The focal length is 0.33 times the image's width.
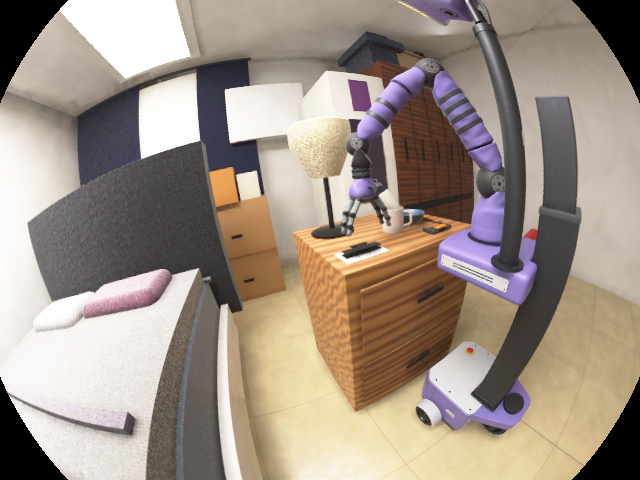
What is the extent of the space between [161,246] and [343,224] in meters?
1.07

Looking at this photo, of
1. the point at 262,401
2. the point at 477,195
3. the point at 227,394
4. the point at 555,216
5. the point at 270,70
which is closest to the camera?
the point at 555,216

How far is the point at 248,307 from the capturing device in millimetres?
1817

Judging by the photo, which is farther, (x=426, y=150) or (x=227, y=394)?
(x=426, y=150)

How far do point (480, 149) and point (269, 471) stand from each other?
4.589 feet

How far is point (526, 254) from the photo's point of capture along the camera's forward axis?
0.36 meters

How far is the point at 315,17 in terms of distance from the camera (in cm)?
118.7

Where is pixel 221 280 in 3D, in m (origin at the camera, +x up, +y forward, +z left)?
(-0.248, 1.172, 0.603)

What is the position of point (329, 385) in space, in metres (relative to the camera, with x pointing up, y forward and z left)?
(-0.801, 0.962, -0.052)

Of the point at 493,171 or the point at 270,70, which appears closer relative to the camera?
the point at 493,171

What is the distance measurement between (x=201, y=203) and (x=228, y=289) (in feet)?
1.80

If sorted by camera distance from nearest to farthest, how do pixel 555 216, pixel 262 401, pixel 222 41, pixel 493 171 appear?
pixel 555 216 → pixel 493 171 → pixel 262 401 → pixel 222 41

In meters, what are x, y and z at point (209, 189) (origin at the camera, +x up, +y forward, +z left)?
(0.287, 1.057, 0.629)

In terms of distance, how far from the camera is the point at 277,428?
715 mm

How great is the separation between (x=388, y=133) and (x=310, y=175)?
1224 millimetres

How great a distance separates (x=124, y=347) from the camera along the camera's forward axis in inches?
16.33

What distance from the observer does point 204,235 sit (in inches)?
42.41

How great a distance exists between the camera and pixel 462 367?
64.5 cm

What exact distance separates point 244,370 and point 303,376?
39.3 cm

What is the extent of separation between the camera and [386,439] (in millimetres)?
595

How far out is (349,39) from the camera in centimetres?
161.9

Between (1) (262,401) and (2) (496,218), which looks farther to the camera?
(1) (262,401)

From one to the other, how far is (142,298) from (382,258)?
98.1 centimetres
